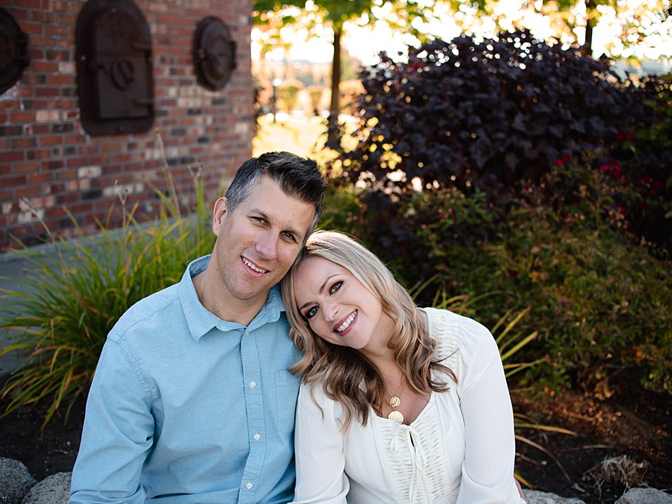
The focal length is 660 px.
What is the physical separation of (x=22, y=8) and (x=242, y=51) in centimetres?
259

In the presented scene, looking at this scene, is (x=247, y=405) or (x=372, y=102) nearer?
(x=247, y=405)

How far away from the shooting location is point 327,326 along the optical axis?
2.13m

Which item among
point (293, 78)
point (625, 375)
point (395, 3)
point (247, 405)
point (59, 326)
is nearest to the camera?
point (247, 405)

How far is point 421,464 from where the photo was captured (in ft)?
6.87

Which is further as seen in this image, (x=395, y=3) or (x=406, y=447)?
(x=395, y=3)

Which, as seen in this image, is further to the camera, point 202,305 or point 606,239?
point 606,239

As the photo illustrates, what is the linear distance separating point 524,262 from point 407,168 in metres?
0.88

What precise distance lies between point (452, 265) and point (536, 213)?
1.84ft

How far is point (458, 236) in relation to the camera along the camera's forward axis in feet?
12.3

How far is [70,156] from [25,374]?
8.76 feet

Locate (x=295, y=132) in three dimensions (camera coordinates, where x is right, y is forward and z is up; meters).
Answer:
(-0.40, 6.43, 1.17)

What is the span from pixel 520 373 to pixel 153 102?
13.1 ft

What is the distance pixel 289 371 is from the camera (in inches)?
84.1

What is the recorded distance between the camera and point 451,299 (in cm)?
337

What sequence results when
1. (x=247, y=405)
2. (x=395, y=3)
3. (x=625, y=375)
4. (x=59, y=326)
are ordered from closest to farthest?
(x=247, y=405) → (x=59, y=326) → (x=625, y=375) → (x=395, y=3)

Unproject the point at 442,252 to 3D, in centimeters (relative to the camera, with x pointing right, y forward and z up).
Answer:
(60, 371, 0)

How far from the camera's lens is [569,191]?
399 centimetres

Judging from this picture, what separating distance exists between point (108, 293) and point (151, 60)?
128 inches

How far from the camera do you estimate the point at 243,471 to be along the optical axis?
2.05 meters

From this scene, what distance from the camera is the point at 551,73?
392 cm

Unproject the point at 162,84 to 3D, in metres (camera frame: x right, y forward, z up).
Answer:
(-1.59, 6.05, 1.54)

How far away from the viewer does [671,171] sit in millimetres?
3993
